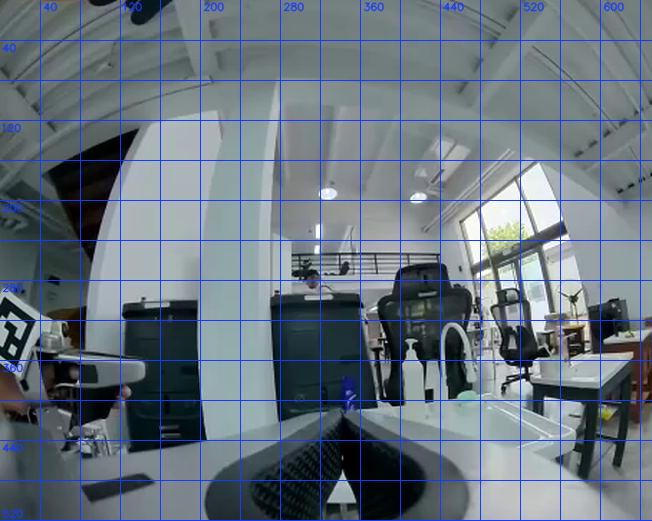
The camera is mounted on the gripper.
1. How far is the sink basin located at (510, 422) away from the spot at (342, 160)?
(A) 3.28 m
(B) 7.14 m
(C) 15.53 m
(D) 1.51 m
B
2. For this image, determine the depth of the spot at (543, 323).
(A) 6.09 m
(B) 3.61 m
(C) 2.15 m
B
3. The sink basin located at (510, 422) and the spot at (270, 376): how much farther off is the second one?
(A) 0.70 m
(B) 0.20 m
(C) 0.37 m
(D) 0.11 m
C
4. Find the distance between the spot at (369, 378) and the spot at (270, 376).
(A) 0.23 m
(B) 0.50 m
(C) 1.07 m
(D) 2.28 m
B
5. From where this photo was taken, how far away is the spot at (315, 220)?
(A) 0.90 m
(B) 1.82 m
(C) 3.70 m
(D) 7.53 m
D
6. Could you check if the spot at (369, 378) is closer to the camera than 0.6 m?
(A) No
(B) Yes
A
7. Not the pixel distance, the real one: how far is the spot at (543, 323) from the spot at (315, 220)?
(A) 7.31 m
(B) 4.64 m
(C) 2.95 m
A
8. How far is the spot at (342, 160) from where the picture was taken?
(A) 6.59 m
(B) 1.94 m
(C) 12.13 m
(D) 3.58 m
A
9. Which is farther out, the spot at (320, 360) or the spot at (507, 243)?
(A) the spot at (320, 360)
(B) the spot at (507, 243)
B
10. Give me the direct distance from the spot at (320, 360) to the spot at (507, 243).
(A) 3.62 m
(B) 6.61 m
B
